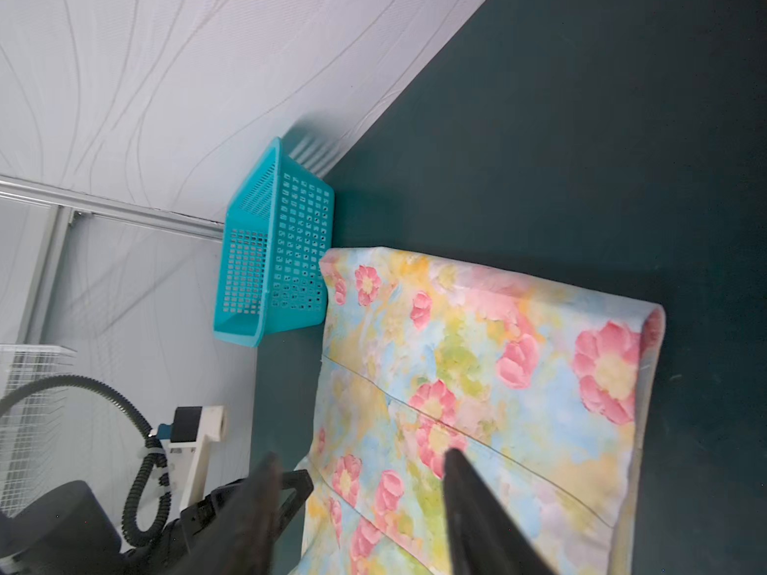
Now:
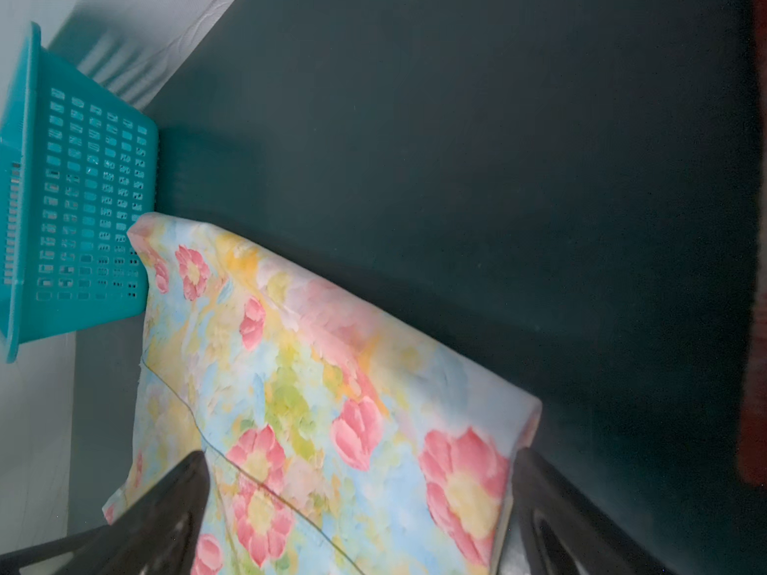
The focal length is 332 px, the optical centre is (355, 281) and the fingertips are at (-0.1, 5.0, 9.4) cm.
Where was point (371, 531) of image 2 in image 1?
[535, 434]
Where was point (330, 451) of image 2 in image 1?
[495, 383]
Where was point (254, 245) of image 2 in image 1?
[421, 254]
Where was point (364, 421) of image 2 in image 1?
[524, 352]
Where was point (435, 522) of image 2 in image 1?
[589, 409]
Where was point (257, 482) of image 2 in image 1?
[434, 418]
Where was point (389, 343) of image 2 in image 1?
[542, 289]
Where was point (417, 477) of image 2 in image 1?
[571, 380]
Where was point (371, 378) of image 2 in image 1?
[530, 316]
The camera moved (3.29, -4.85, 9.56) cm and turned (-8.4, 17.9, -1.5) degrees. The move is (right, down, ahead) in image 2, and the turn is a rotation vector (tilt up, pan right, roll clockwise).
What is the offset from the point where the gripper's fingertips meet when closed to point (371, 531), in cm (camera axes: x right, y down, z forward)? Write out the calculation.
In image 1: (535, 434)
Lens distortion: small
Corrected for the turn = (535, 434) rotated by (8.4, -17.9, 1.5) degrees = (409, 369)
Disparity in y = 369 - 531 = -162 px
Pixels from centre = 369 - 281 = 88 px
Depth = (focal length · move down - pixels from centre · move ahead) / disparity = (332 · (-4.85) - 88 · 9.56) / (-162) = (-1610.2 - 841.28) / (-162) = -2451.48 / (-162) = 15.1 cm
Right of the camera ≈ 0.7 cm
Down from the camera ≈ 10.7 cm
From the fingertips = (right, down, depth) - fingertips = (0.7, 10.7, 15.1) - (-0.1, 5.0, 9.4) = (0.8, 5.7, 5.7) cm
Is that point where the fingertips would close? no
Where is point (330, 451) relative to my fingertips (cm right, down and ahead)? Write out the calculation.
In image 1: (495, 383)
Lens distortion: small
Corrected for the turn = (495, 383) rotated by (8.4, -17.9, 1.5) degrees = (379, 328)
Disparity in y = 328 - 451 = -123 px
Pixels from centre = 328 - 281 = 47 px
Depth = (focal length · move down - pixels from centre · move ahead) / disparity = (332 · (-4.85) - 47 · 9.56) / (-123) = (-1610.2 - 449.32) / (-123) = -2059.52 / (-123) = 16.7 cm
Right of the camera ≈ -1.3 cm
Down from the camera ≈ 8.0 cm
From the fingertips = (right, down, depth) - fingertips = (-1.3, 8.0, 16.7) - (-0.1, 5.0, 9.4) = (-1.2, 3.0, 7.3) cm
Is that point where the fingertips would close? no
